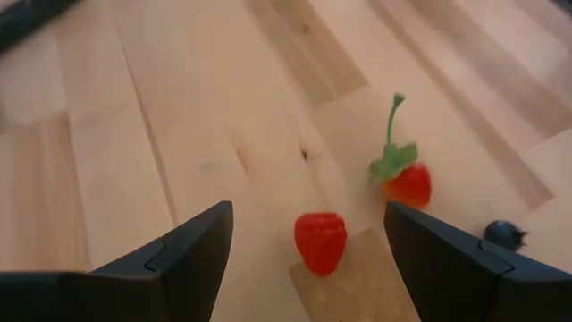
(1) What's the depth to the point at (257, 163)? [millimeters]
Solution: 156 millimetres
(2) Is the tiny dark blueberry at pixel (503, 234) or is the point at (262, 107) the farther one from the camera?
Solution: The point at (262, 107)
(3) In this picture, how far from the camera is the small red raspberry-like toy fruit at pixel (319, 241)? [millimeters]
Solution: 120 millimetres
